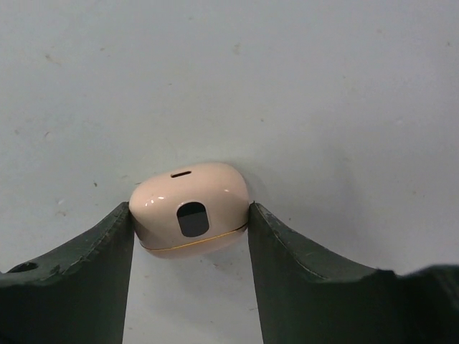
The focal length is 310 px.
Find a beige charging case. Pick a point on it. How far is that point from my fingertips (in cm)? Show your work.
Where the fingertips would meet: at (192, 208), depth ≈ 14.9 cm
Beige charging case: at (189, 206), depth ≈ 12.8 cm
Forward = object depth − fingertip depth = 12.8 − 14.9 = -2.1 cm
Right of the fingertips ≈ -0.1 cm
Down from the fingertips ≈ -0.3 cm
Total distance = √(forward² + right² + down²) = √((-2.1)² + (-0.1)² + (-0.3)²) = 2.1 cm
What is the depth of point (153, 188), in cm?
12.9
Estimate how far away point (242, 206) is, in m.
0.137
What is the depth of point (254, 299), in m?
0.209
